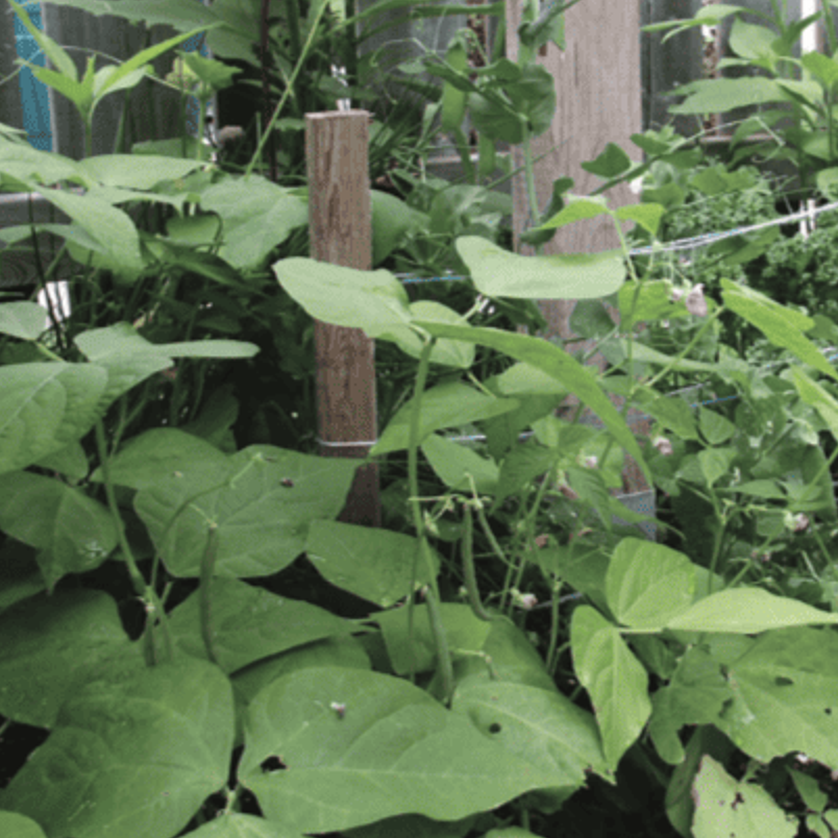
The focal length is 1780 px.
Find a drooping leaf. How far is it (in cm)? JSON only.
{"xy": [372, 753], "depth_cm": 83.4}
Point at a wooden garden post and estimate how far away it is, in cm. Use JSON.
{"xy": [344, 344], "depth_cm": 106.1}
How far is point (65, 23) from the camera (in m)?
1.453
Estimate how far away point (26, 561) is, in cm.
93.7
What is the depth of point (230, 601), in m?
0.927
